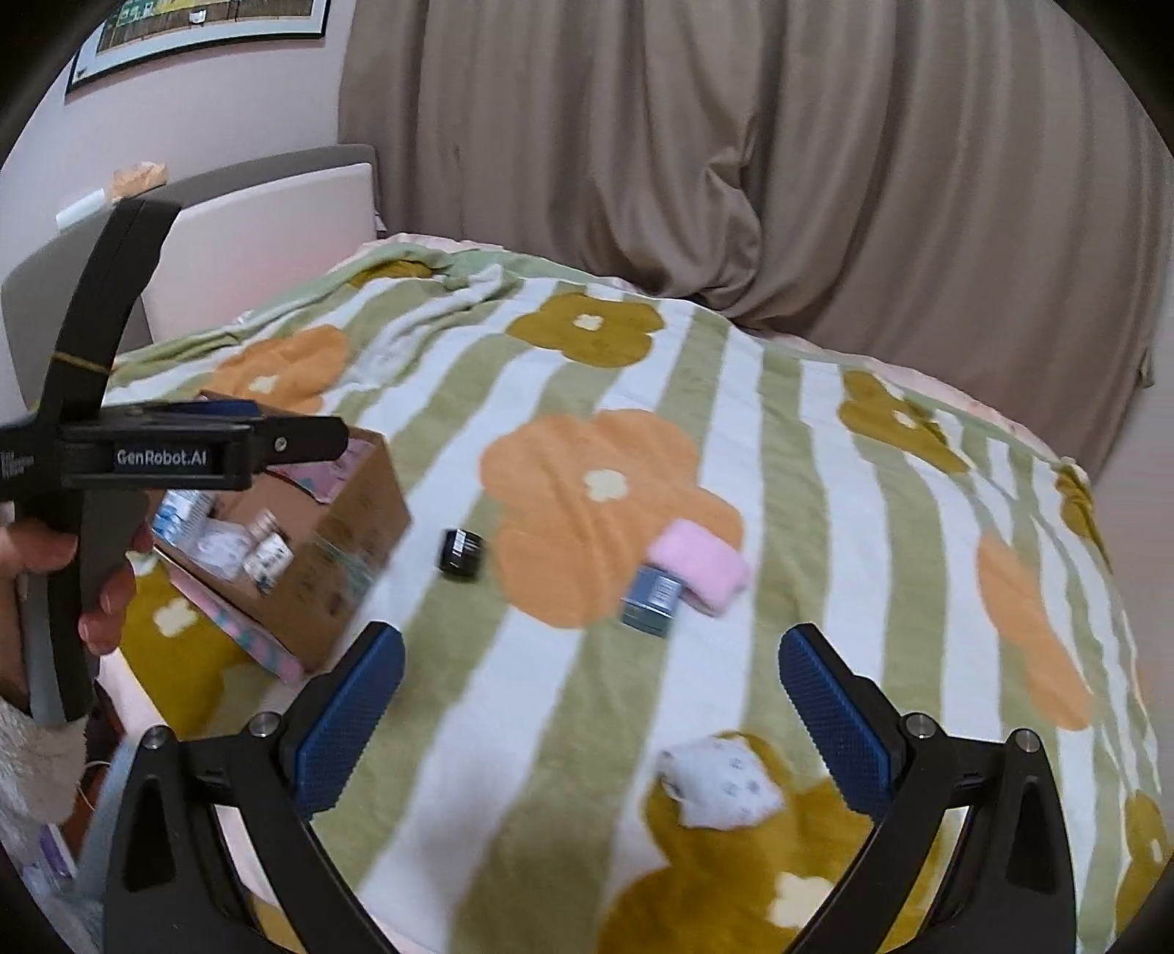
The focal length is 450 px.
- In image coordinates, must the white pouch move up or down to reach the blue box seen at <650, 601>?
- up
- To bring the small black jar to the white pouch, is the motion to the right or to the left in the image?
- right
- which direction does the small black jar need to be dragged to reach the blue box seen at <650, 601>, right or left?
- right
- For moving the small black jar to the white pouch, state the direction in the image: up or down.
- down
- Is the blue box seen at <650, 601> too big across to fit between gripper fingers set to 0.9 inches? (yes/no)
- yes
